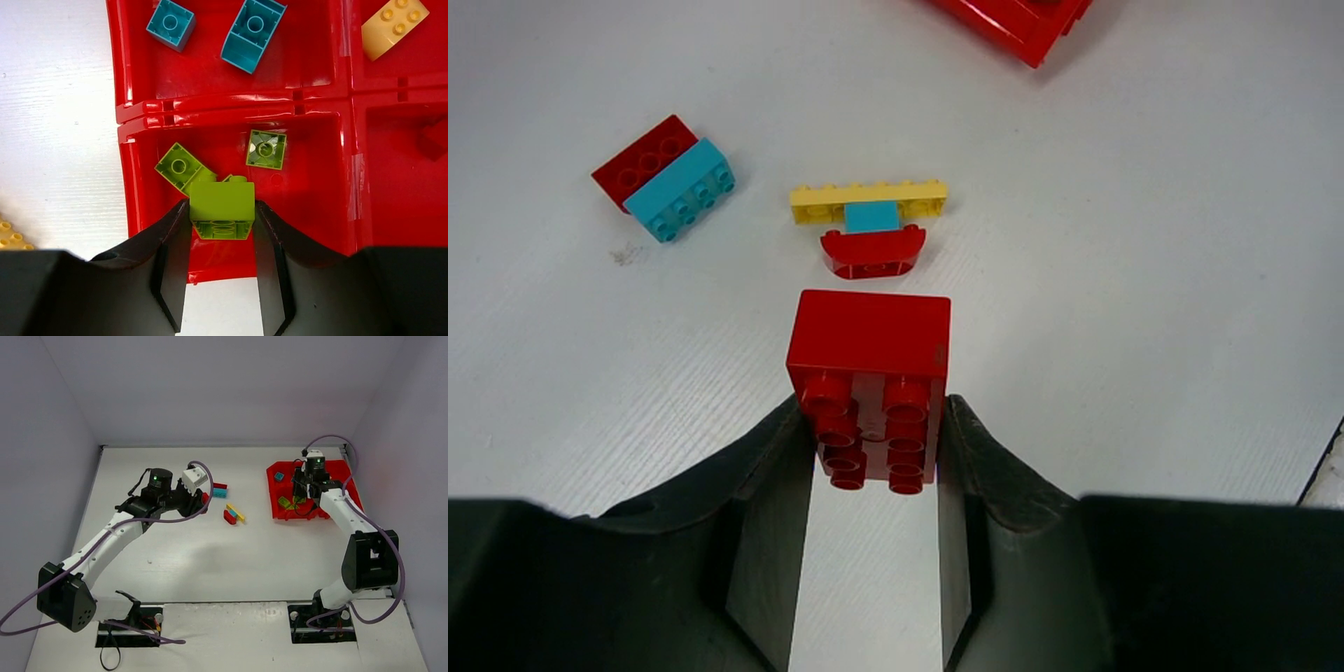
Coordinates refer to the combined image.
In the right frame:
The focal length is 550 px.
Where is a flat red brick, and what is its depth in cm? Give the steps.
Location: (641, 153)
Opposite edges: (607, 194), (681, 121)
Apparent size = √((681 − 607)² + (194 − 121)²) = 104 px
Physical size ≈ 6.3 cm
Depth = focal length × physical size ÷ apparent size = 550 × 6.3 ÷ 104 = 33.3 cm
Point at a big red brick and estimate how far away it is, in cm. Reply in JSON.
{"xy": [868, 349], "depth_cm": 10.5}
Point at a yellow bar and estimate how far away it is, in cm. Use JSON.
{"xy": [868, 195], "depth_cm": 32.7}
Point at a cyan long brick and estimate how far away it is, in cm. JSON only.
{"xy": [686, 187], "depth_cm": 32.0}
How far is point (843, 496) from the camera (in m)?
0.327
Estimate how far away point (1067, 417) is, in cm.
34.5
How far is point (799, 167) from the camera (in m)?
0.359
